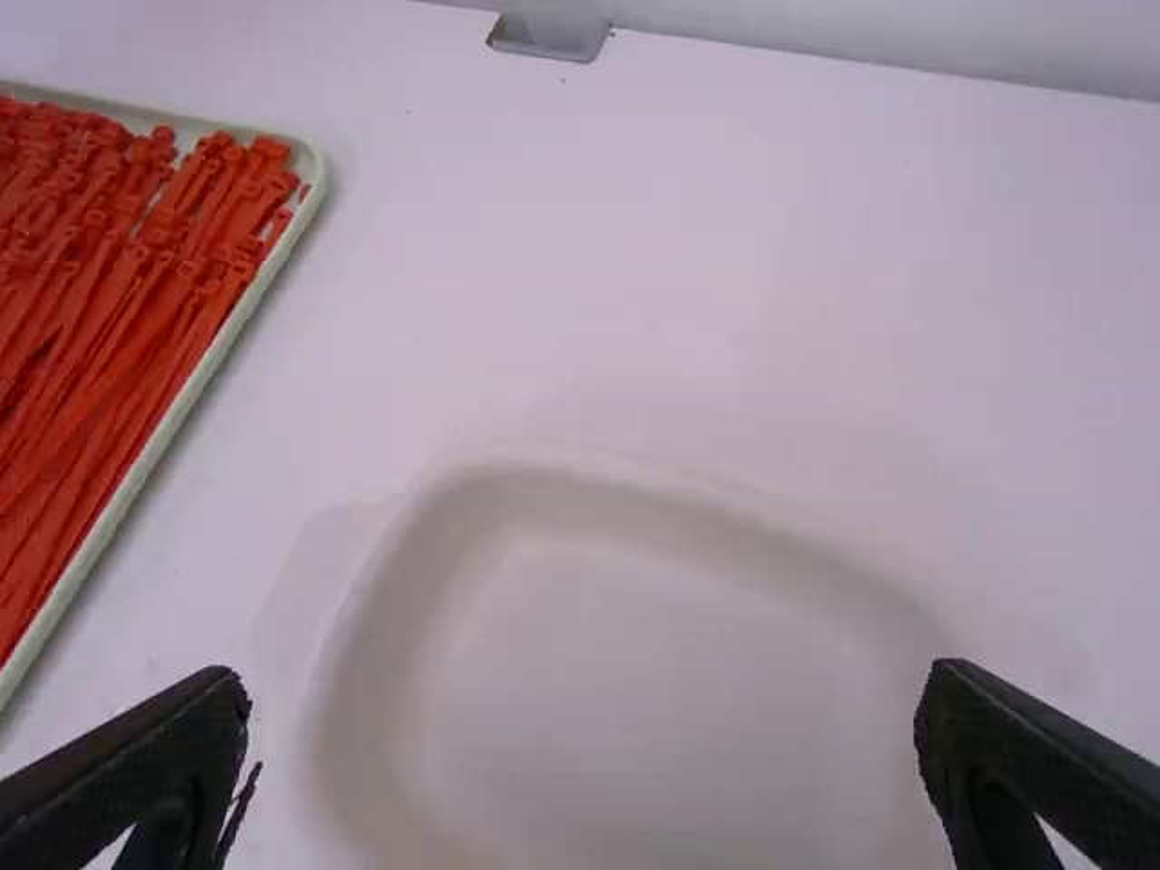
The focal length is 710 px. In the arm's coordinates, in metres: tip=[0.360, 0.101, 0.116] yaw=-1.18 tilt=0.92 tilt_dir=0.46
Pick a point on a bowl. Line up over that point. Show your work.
Bowl: pixel (635, 671)
Going straight down, the gripper lands at: (637, 757)
Error right in the picture: about 0.000 m
Error up in the picture: about 0.027 m
Picture right, in the arm's axes = (cos(yaw), sin(yaw)) = (cos(-1.18), sin(-1.18)) = (0.381, -0.925)
Picture up, in the arm's axes = (-sin(yaw), cos(yaw)) = (0.925, 0.381)
Move = error right * picture right + error up * picture up = 0.000 * (0.381, -0.925) + 0.027 * (0.925, 0.381) = (0.025, 0.010) m
Goal = tip + move = (0.360, 0.101) + (0.025, 0.010) = (0.385, 0.111) m
Length of the move = sqrt(0.025^2 + 0.010^2) = 0.027 m
Lined up to begin with (within 0.02 m)? 0.027 >= 0.02, so no
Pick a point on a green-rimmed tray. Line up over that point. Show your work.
Green-rimmed tray: pixel (312, 178)
Going straight down, the gripper lands at: (637, 757)
Error right in the picture: about -0.149 m
Error up in the picture: about 0.263 m
Picture right, in the arm's axes = (cos(yaw), sin(yaw)) = (cos(-1.18), sin(-1.18)) = (0.381, -0.925)
Picture up, in the arm's axes = (-sin(yaw), cos(yaw)) = (0.925, 0.381)
Move = error right * picture right + error up * picture up = -0.149 * (0.381, -0.925) + 0.263 * (0.925, 0.381) = (0.187, 0.238) m
Goal = tip + move = (0.360, 0.101) + (0.187, 0.238) = (0.547, 0.339) m
Length of the move = sqrt(0.187^2 + 0.238^2) = 0.303 m
Lined up to begin with (within 0.02 m)? 0.303 >= 0.02, so no
